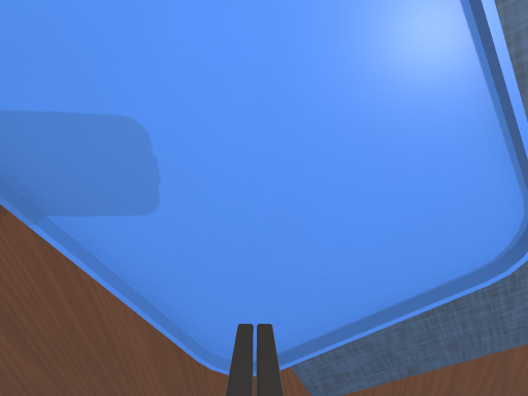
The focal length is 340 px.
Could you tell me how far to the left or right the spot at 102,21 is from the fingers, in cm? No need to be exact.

6 cm to the left

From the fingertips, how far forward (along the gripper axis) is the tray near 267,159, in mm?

about 102 mm

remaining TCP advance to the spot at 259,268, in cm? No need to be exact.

about 10 cm

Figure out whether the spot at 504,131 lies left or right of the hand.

right

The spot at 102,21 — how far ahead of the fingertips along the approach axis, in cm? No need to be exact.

about 10 cm

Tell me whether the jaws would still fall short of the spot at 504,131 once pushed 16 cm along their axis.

no

